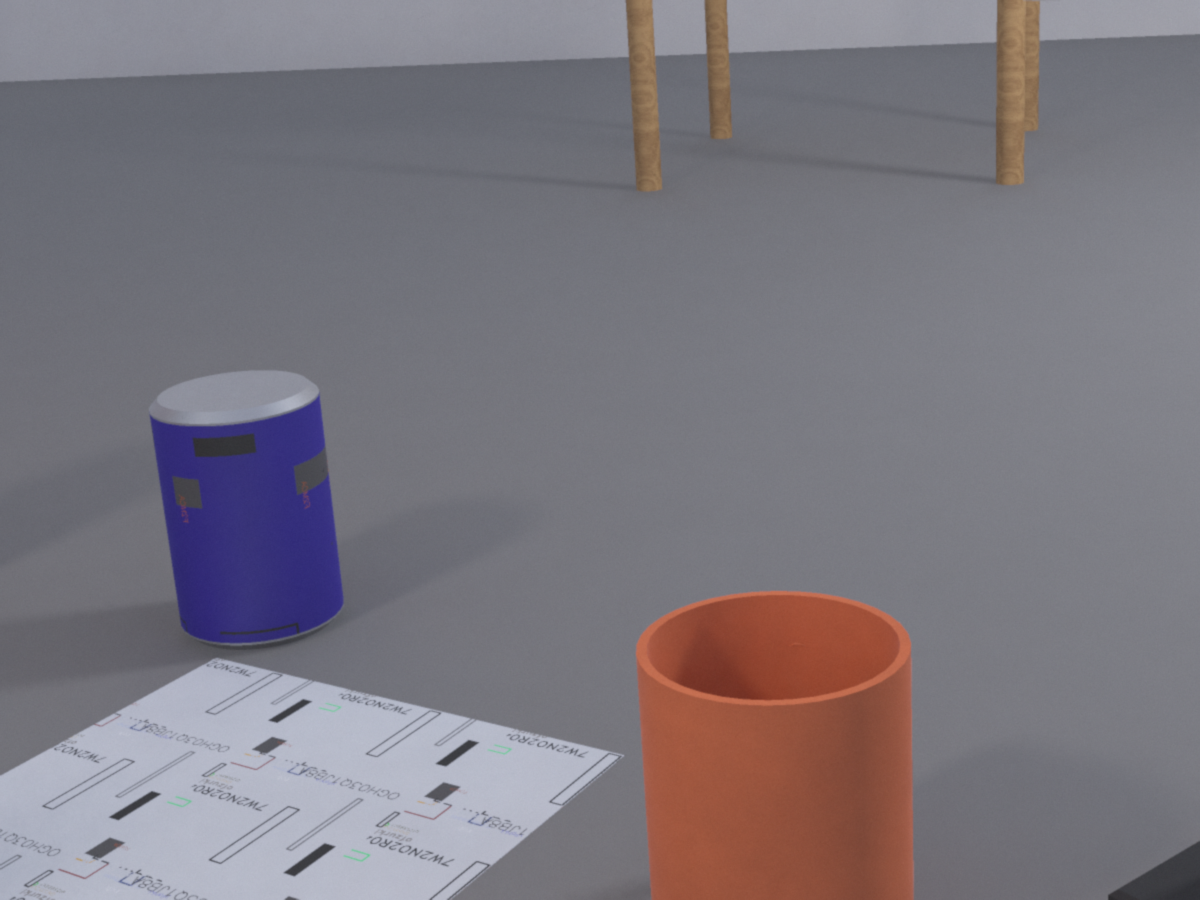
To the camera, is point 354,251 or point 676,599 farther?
point 354,251

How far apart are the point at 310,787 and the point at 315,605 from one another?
0.142m

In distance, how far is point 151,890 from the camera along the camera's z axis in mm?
581

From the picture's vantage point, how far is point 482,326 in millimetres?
1322

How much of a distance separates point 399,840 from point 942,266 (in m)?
0.933

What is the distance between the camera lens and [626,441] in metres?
1.023

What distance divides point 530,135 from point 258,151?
14.80 inches

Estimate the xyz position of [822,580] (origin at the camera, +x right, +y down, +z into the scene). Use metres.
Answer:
(0.103, 0.060, 0.801)

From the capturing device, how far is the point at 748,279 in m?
1.419

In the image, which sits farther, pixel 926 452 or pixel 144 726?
pixel 926 452

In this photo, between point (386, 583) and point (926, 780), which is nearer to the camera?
point (926, 780)

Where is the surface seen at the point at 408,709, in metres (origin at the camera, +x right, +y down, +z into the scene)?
(-0.077, 0.105, 0.700)

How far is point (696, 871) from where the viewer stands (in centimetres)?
48.2

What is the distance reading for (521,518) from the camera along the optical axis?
90.7 cm

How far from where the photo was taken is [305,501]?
0.758m

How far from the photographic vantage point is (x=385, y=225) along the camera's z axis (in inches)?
69.59

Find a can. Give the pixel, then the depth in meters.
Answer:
(248,508), 0.744 meters

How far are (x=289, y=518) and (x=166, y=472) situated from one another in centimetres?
5.7
